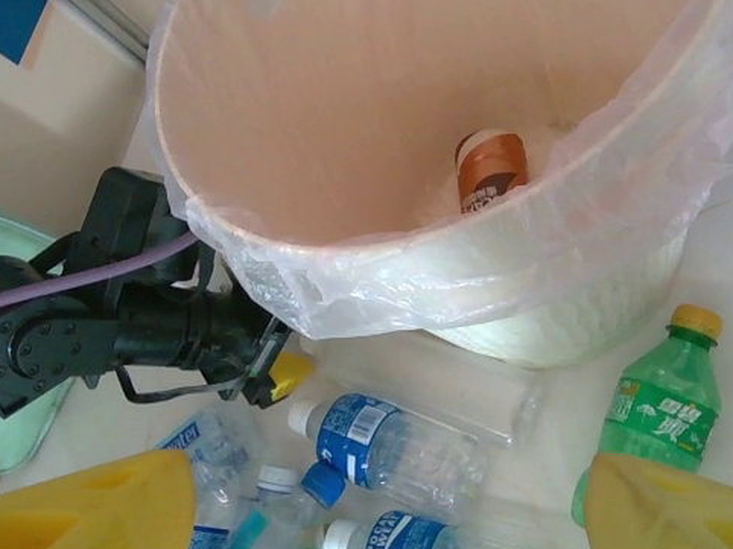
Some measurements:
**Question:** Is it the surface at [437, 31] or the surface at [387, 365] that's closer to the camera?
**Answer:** Pretty sure it's the surface at [437, 31].

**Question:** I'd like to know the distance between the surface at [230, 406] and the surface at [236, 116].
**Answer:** Best guess: 31.1 centimeters.

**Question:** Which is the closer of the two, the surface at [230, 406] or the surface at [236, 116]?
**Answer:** Closer: the surface at [236, 116]

